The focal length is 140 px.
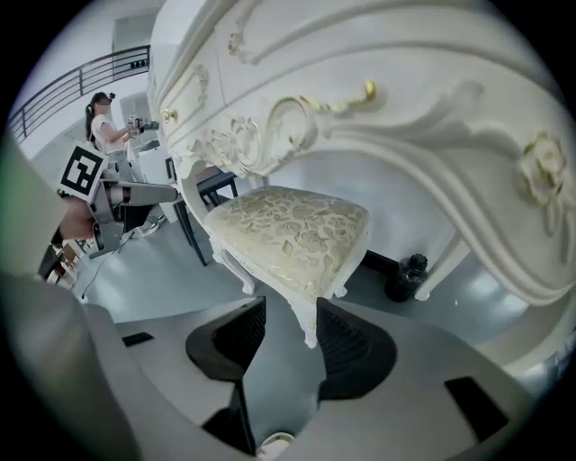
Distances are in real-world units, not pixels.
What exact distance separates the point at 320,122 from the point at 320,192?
0.535 m

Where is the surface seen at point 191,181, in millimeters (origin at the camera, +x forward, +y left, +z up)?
(433, 388, 185)

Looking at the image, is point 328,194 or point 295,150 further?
point 328,194

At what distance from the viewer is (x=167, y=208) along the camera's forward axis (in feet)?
3.539

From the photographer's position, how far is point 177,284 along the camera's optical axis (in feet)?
2.083

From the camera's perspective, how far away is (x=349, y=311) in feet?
0.250

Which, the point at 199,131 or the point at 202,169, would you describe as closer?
the point at 199,131

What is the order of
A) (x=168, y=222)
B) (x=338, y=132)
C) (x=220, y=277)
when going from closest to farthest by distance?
(x=338, y=132)
(x=220, y=277)
(x=168, y=222)

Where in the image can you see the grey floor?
(152, 279)

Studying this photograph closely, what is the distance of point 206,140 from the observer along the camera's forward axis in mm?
168

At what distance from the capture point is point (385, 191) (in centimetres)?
39.8

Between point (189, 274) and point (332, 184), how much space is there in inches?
36.19

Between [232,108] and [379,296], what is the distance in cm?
71.7

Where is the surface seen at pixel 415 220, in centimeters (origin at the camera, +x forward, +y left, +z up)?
(37.2, -42.6, 3.3)

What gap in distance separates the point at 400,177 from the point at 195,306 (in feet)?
3.316

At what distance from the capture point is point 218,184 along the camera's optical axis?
602mm

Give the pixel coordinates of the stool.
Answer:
(296,235)

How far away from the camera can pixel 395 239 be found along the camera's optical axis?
46.0cm

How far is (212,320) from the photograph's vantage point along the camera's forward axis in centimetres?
6.3
